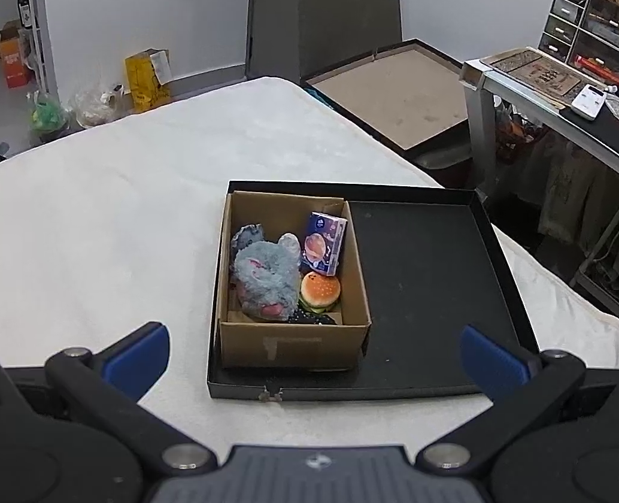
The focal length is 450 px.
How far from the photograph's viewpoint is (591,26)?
691 mm

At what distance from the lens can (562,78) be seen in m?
0.692

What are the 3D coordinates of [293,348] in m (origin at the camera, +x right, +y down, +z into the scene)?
(-0.016, 0.100, 0.453)

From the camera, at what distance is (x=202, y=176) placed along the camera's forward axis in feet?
2.420

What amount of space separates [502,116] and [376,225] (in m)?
0.393

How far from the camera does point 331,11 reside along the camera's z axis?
1.033 metres

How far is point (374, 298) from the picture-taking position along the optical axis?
0.587 m

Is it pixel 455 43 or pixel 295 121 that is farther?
pixel 455 43

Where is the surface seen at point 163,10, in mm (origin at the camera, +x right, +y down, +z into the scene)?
(-603, -968, 1550)

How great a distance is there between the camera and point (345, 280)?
537mm

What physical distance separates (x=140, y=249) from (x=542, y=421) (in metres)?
0.609

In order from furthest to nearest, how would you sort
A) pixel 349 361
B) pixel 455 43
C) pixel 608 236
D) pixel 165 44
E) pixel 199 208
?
pixel 165 44 → pixel 455 43 → pixel 608 236 → pixel 199 208 → pixel 349 361

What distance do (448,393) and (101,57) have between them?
5.577 feet

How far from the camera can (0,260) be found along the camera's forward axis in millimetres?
555

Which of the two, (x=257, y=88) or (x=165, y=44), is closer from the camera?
(x=257, y=88)

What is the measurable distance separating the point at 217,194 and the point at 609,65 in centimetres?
81.5

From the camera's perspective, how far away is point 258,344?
0.442 metres

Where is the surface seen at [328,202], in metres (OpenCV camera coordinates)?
(0.025, -0.062, 0.567)

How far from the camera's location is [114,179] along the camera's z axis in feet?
2.343

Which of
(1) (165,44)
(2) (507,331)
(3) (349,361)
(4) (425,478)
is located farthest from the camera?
(1) (165,44)

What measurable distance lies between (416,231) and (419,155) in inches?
9.55

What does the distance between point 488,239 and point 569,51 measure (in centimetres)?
48.5

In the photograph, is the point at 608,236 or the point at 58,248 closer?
the point at 58,248
